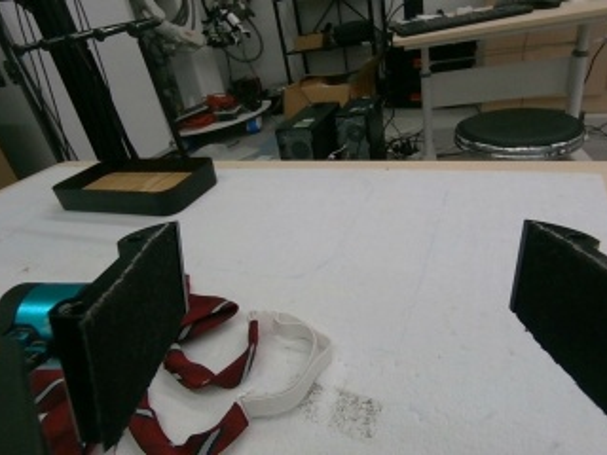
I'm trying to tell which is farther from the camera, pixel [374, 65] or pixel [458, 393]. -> pixel [374, 65]
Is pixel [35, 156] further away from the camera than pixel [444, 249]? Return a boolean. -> true
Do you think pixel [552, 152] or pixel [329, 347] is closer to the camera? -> pixel [329, 347]
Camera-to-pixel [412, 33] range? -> 136.0 cm
